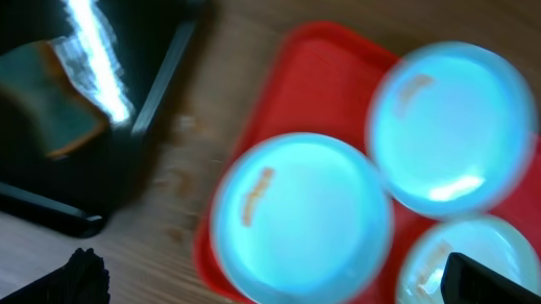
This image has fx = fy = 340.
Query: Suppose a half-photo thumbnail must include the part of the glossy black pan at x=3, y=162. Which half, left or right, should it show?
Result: left
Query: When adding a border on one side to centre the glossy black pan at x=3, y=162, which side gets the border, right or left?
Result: left
